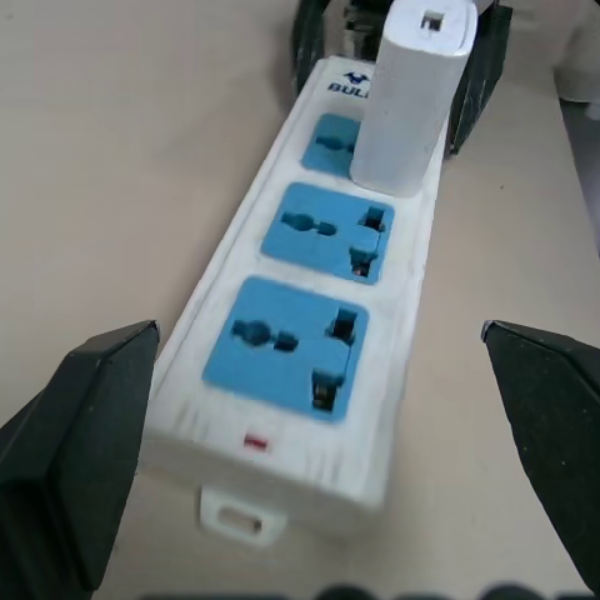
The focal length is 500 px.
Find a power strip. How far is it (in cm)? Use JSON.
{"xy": [280, 371], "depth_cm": 11.7}
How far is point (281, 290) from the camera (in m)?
0.132
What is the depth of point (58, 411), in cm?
6.6
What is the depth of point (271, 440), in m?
0.108
